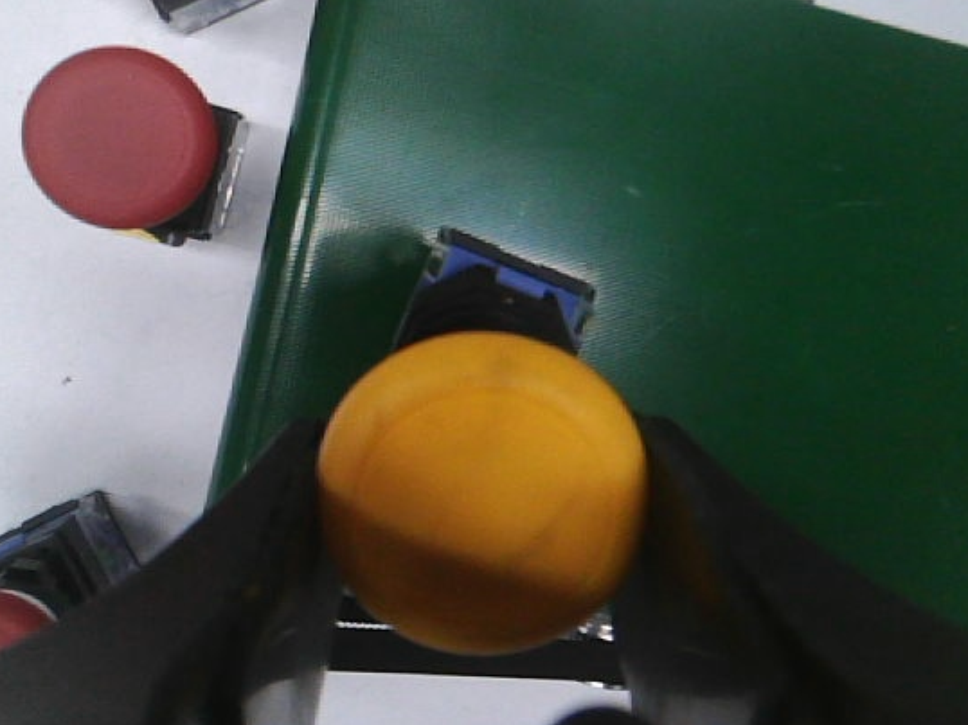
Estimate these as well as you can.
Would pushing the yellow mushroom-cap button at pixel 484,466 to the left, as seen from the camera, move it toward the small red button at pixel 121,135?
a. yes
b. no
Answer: a.
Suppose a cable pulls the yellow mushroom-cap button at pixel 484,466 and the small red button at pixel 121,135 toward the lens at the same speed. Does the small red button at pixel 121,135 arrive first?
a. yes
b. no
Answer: b.
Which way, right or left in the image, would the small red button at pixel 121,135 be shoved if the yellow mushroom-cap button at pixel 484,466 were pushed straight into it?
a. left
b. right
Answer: a.
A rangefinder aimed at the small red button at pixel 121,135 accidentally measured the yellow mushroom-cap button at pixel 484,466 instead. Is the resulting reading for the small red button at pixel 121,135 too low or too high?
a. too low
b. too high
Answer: a.
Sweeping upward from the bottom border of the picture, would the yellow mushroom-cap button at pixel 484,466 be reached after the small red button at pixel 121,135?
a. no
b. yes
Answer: a.
